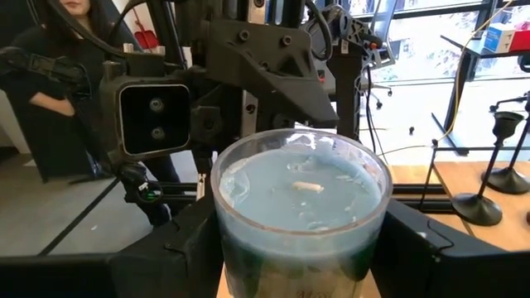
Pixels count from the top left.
1. Please say distance from gripper finger tip until the jar @ column 302, row 199.
approx. 0.032 m
